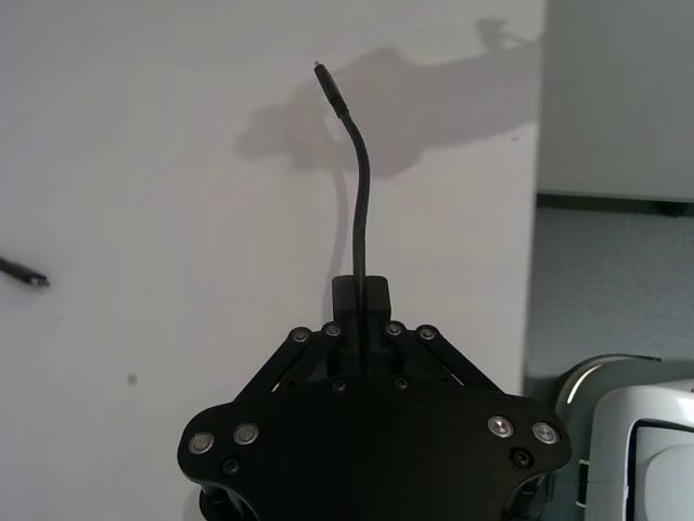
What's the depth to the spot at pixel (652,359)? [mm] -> 1014 mm.
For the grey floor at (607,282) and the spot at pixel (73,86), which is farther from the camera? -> The grey floor at (607,282).
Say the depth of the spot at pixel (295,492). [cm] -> 8.9 cm.
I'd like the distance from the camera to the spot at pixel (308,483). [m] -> 0.090 m.
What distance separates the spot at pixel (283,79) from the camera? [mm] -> 335 mm.
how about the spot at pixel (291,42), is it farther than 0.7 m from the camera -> No.
